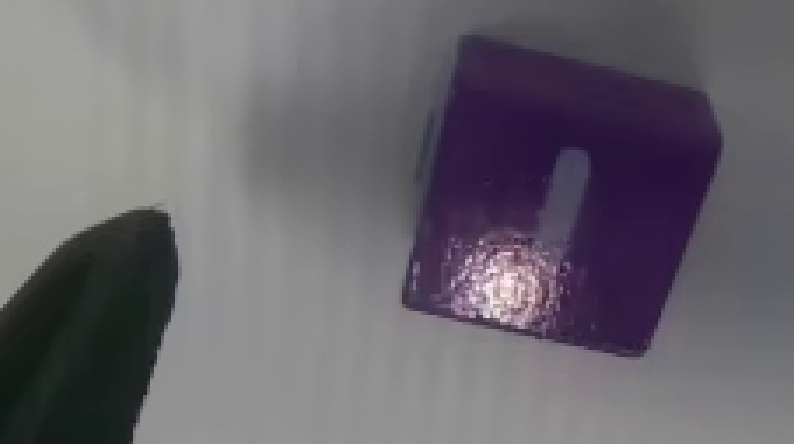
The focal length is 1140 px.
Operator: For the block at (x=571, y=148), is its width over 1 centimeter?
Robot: Yes.
